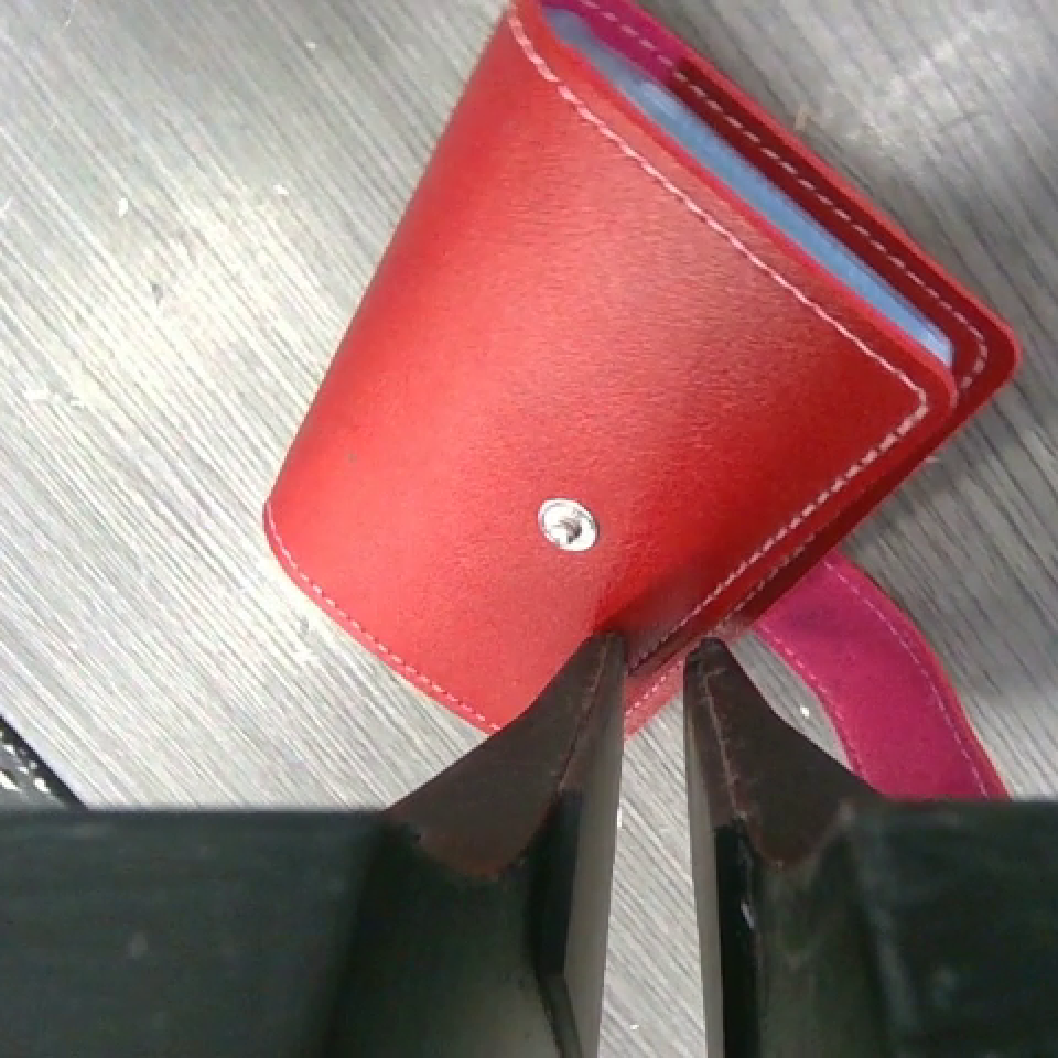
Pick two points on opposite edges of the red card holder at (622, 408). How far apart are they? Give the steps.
Actual span ≈ 7.0 cm
Edge pixels: (397, 231), (797, 581)
Span in pixels = sqrt((797 - 397)^2 + (581 - 231)^2) = 532 px
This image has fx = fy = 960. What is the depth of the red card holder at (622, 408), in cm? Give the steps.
Distance = focal length * actual span / span in pixels = 960 * 7.0 / 532 = 12.6 cm
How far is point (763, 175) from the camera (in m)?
0.11
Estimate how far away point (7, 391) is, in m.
0.20
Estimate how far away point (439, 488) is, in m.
0.14
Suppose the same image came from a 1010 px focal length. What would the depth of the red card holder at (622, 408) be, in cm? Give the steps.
Distance = focal length * actual span / span in pixels = 1010 * 7.0 / 532 = 13.3 cm
